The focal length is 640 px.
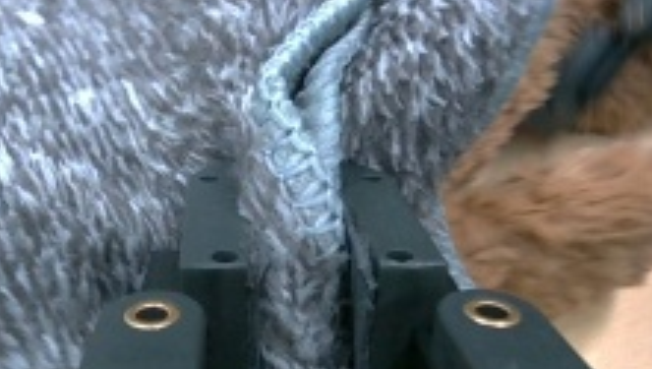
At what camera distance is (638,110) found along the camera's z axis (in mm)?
283

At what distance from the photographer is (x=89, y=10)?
0.460 feet

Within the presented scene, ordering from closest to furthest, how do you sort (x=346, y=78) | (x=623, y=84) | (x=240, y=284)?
(x=240, y=284) < (x=346, y=78) < (x=623, y=84)

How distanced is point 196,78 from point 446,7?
2.00 inches

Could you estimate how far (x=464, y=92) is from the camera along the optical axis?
114mm

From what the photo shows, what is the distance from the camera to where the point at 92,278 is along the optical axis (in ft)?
0.360

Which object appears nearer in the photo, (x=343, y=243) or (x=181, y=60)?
(x=343, y=243)

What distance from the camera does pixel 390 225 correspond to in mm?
90

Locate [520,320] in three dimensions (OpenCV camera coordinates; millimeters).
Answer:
(22, 16, 76)

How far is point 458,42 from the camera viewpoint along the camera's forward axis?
0.112 metres

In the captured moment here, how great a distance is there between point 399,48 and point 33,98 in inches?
2.88

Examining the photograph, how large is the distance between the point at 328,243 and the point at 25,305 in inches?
2.17

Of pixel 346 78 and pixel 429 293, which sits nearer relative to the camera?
pixel 429 293

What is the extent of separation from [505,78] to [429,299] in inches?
2.01

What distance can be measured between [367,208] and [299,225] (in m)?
0.011

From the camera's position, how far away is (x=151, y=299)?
75mm

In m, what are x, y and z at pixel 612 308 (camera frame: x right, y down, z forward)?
(0.095, 0.042, 0.223)

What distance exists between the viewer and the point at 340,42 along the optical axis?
0.114 m

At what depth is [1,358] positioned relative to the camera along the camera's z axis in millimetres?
100

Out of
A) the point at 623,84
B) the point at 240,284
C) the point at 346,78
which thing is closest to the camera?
the point at 240,284

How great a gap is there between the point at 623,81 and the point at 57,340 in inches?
9.57

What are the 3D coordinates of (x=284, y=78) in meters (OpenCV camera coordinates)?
(-0.007, -0.017, 0.103)

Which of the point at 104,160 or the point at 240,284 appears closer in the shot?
the point at 240,284
